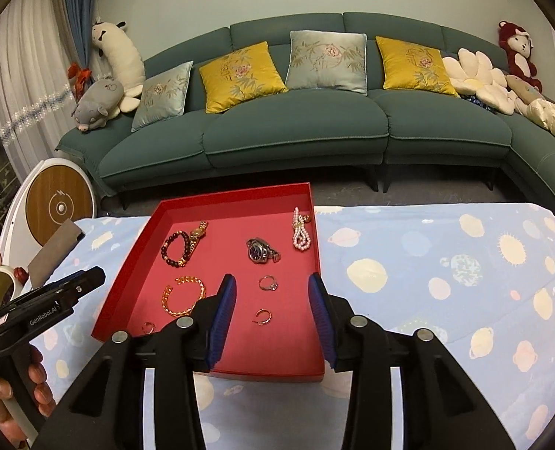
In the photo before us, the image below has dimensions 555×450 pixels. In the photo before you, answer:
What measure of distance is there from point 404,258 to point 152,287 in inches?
12.85

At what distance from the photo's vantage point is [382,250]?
258mm

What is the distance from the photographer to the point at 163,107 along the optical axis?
1.03m

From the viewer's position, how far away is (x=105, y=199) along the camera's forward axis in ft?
4.32

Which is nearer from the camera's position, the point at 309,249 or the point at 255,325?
the point at 255,325

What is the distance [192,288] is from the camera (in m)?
0.26

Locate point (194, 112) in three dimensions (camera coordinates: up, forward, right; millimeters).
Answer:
(612, 1066, -448)

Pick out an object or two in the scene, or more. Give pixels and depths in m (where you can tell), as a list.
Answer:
- dark bead bracelet (173, 251)
- pearl bracelet (301, 234)
- silver watch (260, 253): 0.271 m
- red tray (133, 254): 0.261 m
- gold chain bracelet (182, 294)
- gold watch (198, 233): 0.320 m

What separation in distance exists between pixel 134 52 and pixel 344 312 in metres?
2.03

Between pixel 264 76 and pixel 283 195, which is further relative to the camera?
pixel 264 76

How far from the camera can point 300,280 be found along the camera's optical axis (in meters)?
0.25

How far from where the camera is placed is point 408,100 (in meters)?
0.71

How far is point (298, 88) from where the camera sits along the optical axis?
39.11 inches

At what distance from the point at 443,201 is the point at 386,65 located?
735 mm

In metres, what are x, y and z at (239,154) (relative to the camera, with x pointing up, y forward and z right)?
(0.262, 0.809, -0.142)

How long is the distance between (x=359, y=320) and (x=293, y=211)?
263 mm

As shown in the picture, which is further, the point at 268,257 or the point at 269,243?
the point at 269,243

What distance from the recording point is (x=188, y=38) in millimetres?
1086
